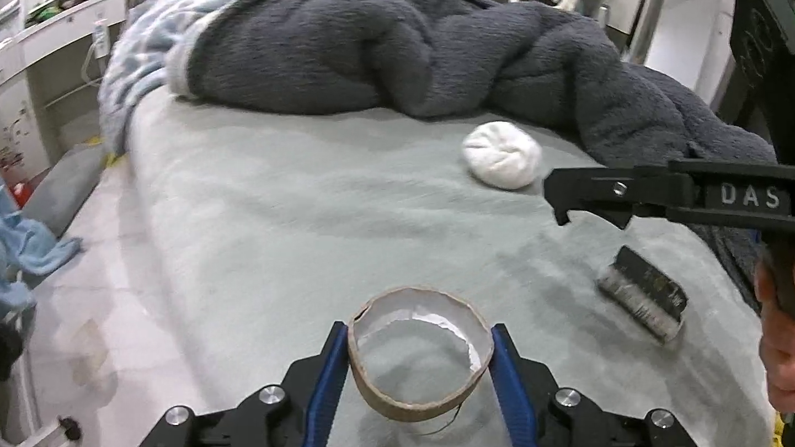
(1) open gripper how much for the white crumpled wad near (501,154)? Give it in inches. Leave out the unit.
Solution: 2.8
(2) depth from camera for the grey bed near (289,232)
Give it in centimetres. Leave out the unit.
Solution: 21.7
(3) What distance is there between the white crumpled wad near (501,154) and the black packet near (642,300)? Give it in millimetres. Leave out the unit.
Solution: 161
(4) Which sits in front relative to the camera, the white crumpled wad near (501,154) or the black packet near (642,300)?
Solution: black packet
